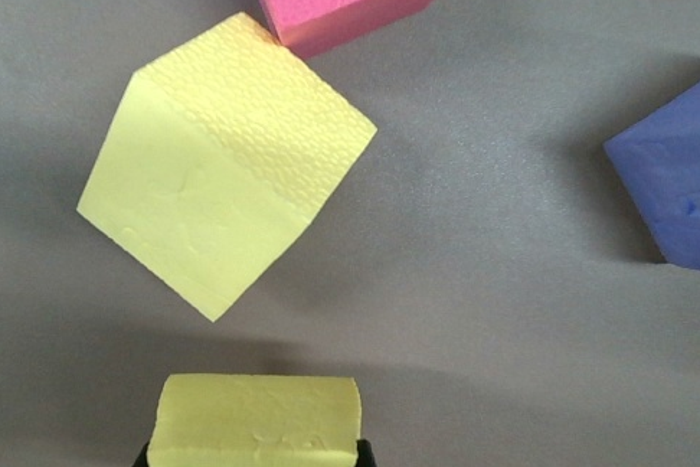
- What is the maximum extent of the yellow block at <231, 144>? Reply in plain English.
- A ruler laid along the yellow block at <231, 144> would read about 8.3 centimeters.
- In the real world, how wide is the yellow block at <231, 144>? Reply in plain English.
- The physical width of the yellow block at <231, 144> comes out to 5.9 centimeters.
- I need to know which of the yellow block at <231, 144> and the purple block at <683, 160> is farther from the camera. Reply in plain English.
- Given the yellow block at <231, 144> and the purple block at <683, 160>, the farther one from the lens is the purple block.
